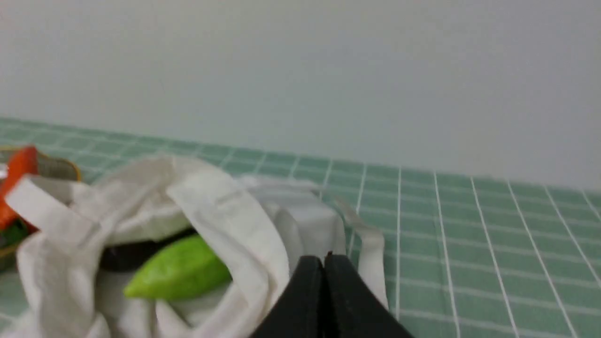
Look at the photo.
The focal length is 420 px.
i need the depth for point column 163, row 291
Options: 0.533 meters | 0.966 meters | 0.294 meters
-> 0.294 meters
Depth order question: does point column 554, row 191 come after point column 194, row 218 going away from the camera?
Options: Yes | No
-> Yes
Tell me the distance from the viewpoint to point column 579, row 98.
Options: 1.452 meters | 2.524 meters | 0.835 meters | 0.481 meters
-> 0.481 meters
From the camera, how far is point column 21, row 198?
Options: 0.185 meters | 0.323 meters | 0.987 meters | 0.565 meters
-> 0.323 meters
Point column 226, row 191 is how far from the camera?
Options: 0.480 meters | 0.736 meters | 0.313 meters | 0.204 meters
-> 0.313 meters
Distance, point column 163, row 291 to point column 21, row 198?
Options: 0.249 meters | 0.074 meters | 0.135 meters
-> 0.135 meters
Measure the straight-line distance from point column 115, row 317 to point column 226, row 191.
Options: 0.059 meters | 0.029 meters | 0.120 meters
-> 0.120 meters
